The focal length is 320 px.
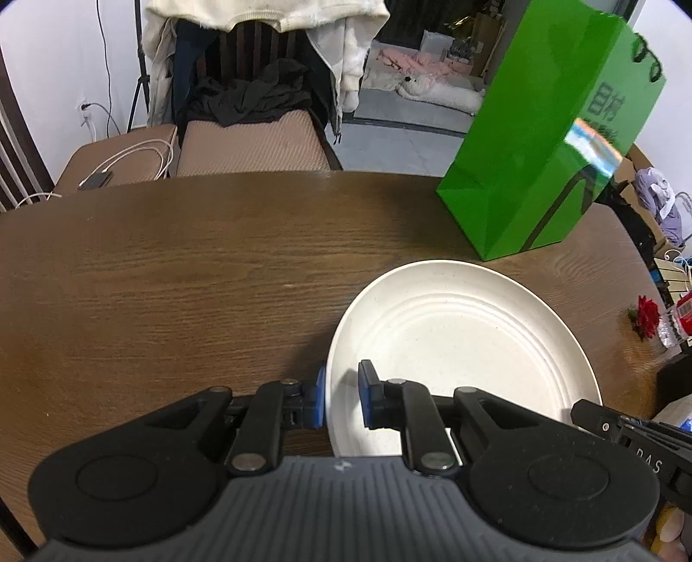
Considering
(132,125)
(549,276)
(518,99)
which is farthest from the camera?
(132,125)

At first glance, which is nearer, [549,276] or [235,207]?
[235,207]

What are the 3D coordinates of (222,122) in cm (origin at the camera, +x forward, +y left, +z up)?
(78.4, 34.3, 47.0)

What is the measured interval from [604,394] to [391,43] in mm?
3657

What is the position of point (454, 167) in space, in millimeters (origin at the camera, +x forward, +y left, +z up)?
(330, -124, 136)

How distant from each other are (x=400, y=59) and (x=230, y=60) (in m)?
2.388

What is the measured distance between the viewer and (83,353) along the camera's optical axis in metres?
0.199

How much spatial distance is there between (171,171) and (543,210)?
32.29 inches

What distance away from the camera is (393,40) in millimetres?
2656

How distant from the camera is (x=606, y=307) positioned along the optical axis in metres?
0.336

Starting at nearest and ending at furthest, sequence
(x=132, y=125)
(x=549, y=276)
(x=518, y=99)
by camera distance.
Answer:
(x=518, y=99) → (x=549, y=276) → (x=132, y=125)

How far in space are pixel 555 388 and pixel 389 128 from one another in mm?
2026

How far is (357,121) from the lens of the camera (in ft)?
6.106

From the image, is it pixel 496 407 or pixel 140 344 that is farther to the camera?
pixel 140 344

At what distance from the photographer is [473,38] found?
2.544 meters

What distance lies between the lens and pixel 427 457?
6.0cm

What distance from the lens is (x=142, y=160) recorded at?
2.259 feet

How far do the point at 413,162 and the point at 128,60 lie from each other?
1.563 metres

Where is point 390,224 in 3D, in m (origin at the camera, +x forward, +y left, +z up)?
(0.326, -0.048, 0.066)

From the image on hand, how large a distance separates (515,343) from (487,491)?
201 mm

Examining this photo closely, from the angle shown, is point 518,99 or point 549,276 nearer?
point 518,99

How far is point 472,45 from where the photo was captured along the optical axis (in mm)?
2600

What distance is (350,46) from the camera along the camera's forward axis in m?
0.794
